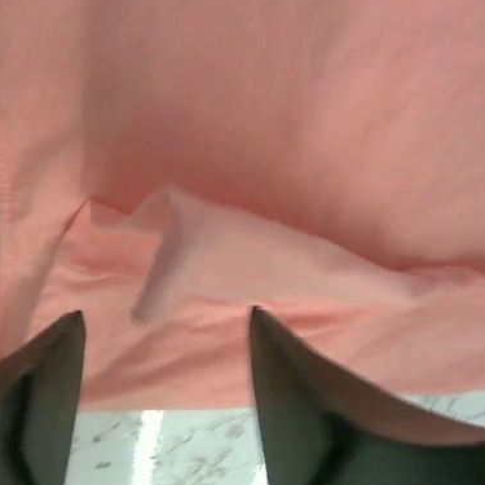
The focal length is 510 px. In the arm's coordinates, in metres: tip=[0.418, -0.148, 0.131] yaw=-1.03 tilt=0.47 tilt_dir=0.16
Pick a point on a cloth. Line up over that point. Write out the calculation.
Cloth: at (322, 135)
Spot straight below the gripper: (124, 194)
Error right in the picture ≈ 0.102 m
Error up in the picture ≈ 0.025 m
Picture right, in the arm's axes = (cos(yaw), sin(yaw)) = (cos(-1.03), sin(-1.03)) = (0.515, -0.857)
Picture up, in the arm's axes = (-sin(yaw), cos(yaw)) = (0.857, 0.515)
Move = error right * picture right + error up * picture up = 0.102 * (0.515, -0.857) + 0.025 * (0.857, 0.515) = (0.074, -0.075) m
New position = tip + move = (0.418, -0.148) + (0.074, -0.075) = (0.492, -0.223) m
Length of the move = sqrt(0.074^2 + (-0.075)^2) = 0.105 m
Lined up already (within 0.02 m)? 0.105 >= 0.02, so no
